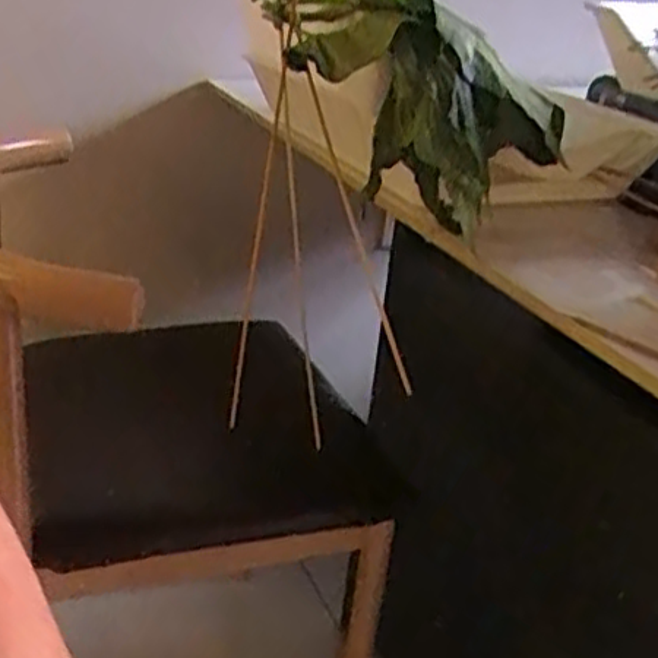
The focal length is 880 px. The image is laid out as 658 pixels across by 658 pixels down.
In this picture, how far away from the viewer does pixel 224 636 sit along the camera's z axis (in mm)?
1363

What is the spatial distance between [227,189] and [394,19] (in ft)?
1.584

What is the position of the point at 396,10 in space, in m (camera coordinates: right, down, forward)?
(0.043, -0.202, 0.560)

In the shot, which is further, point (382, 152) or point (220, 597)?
point (220, 597)

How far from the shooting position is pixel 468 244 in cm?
59.5

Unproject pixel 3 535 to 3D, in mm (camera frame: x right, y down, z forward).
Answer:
(-122, 78, 328)

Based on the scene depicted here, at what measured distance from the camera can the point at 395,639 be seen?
1.005m

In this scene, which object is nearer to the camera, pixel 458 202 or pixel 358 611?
pixel 458 202

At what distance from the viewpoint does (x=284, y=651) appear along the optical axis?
131.5 centimetres

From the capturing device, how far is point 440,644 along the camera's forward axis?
96.0 centimetres

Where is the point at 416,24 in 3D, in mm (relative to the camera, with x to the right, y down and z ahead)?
(56, -198, 573)

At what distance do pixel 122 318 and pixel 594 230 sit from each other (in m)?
0.382

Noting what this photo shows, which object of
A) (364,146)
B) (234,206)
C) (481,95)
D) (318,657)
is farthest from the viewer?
(318,657)

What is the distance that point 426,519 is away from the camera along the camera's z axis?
91.3 centimetres

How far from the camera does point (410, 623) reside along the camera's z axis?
980 mm

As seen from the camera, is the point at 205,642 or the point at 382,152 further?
the point at 205,642

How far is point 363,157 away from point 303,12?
0.113m

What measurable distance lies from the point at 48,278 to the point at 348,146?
0.249 metres

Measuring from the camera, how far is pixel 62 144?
103.0 centimetres

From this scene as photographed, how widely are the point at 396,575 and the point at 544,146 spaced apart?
530 mm

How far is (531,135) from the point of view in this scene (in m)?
0.625

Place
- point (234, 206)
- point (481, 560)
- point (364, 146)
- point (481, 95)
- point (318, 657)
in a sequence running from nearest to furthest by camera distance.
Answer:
point (481, 95), point (364, 146), point (481, 560), point (234, 206), point (318, 657)

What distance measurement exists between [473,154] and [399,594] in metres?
0.576
